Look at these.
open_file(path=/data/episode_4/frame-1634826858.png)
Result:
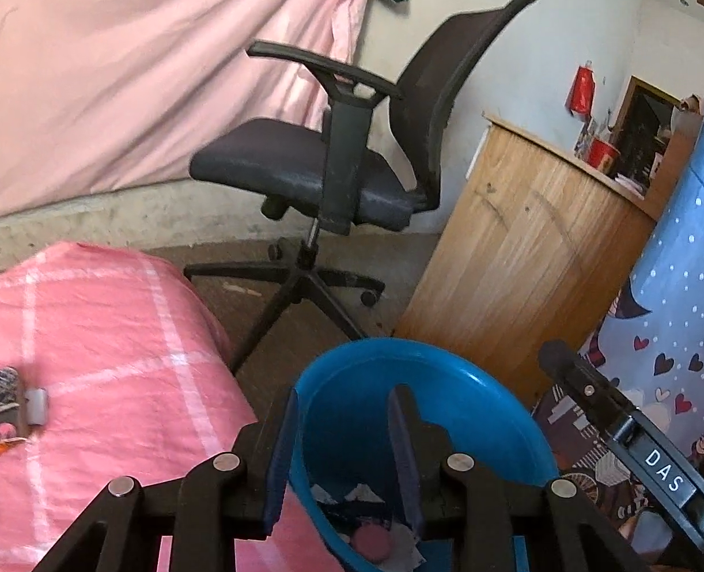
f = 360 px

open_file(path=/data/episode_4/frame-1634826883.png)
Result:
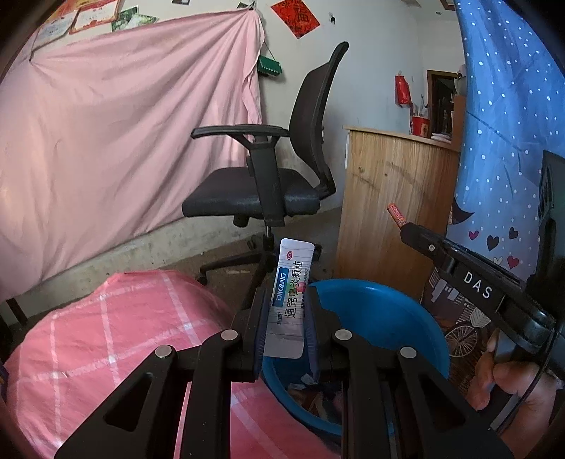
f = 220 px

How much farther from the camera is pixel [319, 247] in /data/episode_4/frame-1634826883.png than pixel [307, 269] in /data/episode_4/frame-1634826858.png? 25.9 centimeters
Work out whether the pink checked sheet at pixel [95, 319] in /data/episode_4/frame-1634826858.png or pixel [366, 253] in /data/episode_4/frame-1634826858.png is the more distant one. pixel [366, 253] in /data/episode_4/frame-1634826858.png
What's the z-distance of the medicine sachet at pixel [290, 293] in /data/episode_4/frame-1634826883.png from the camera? 10.9 centimeters
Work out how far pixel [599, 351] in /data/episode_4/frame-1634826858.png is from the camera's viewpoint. 31.0 centimeters
